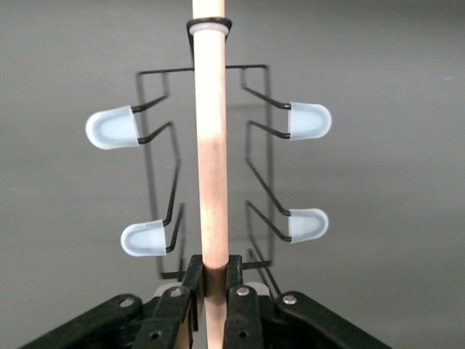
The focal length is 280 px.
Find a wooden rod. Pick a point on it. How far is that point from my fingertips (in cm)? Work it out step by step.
Where the fingertips would meet: pixel (217, 284), depth ≈ 16.4 cm
Wooden rod: pixel (208, 41), depth ≈ 12.5 cm
Ahead = object depth − fingertip depth = 12.5 − 16.4 = -3.9 cm
Right of the fingertips ≈ -0.1 cm
Down from the fingertips ≈ -12.3 cm
Straight-line distance = √(ahead² + right² + down²) = √((-3.9)² + (-0.1)² + (-12.3)²) = 12.9 cm
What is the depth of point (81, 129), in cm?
49.1
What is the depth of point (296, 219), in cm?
17.1
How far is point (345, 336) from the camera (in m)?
0.090
